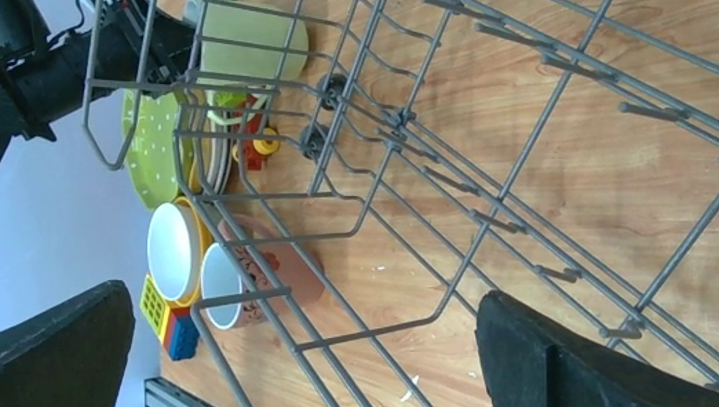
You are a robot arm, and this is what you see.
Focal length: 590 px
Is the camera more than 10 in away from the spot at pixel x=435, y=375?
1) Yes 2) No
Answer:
1
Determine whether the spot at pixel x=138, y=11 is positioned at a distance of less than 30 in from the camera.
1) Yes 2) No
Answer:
1
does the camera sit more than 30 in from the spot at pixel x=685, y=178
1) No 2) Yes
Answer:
1
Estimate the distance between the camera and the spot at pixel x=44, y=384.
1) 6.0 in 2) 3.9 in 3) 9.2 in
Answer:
2
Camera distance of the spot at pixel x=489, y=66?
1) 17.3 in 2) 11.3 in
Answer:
1
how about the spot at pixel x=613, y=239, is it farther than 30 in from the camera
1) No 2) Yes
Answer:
1
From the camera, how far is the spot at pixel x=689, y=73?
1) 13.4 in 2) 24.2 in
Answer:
1
